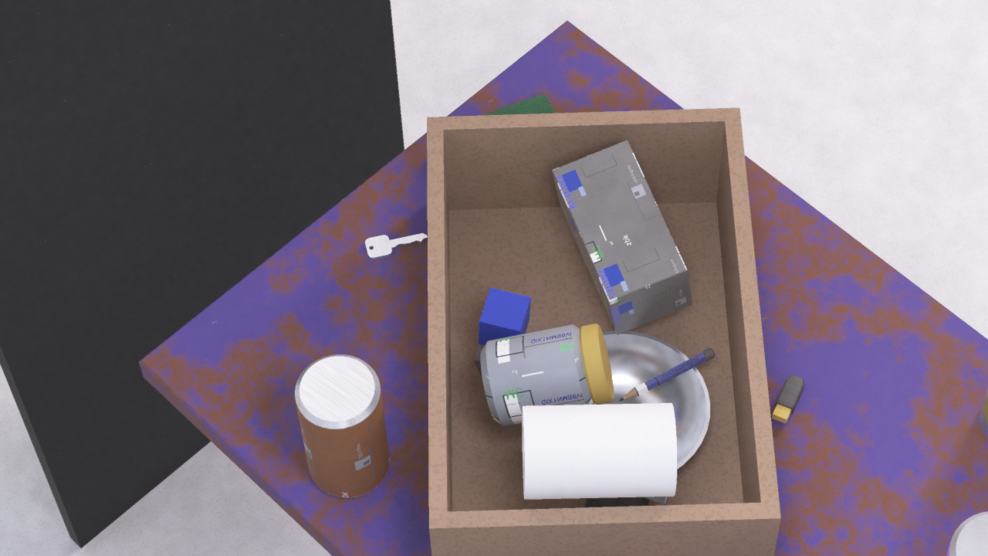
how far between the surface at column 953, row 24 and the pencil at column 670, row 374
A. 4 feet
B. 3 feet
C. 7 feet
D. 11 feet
A. 4 feet
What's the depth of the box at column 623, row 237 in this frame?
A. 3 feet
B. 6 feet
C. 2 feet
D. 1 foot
B. 6 feet
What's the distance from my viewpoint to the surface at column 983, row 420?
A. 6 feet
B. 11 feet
A. 6 feet
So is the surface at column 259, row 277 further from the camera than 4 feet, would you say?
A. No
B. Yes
B. Yes
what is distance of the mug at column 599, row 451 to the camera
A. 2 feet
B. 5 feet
B. 5 feet
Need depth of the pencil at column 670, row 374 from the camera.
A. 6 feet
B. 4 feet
A. 6 feet
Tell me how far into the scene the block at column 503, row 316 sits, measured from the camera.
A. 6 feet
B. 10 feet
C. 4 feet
A. 6 feet
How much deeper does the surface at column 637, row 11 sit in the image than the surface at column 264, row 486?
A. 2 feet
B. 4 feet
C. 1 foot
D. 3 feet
B. 4 feet
